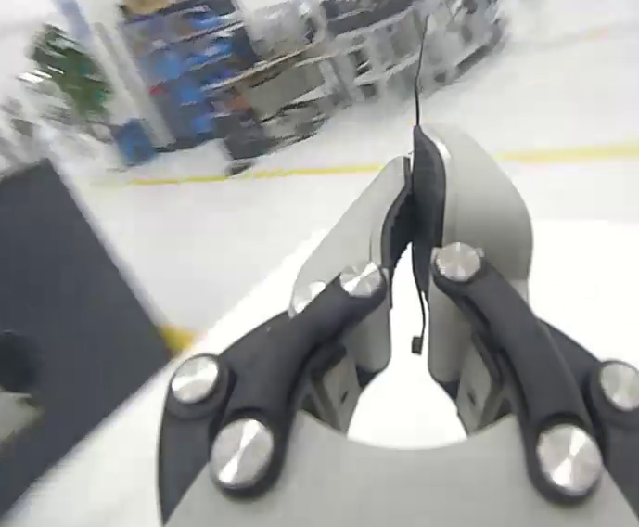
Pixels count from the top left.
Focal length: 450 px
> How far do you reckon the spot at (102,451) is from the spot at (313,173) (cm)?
287.5 centimetres
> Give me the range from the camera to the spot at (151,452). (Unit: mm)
601 millimetres
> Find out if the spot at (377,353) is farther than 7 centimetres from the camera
yes
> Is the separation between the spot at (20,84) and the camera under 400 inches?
yes
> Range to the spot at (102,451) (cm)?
64.6 centimetres
